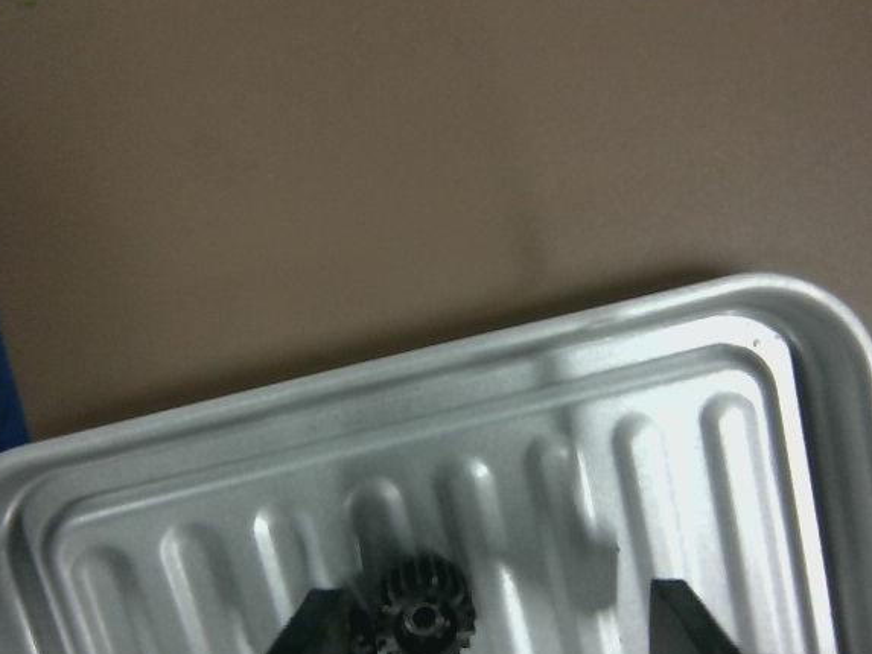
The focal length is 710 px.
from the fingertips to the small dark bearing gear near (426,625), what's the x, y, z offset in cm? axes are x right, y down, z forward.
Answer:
(-1.5, -0.1, -0.9)
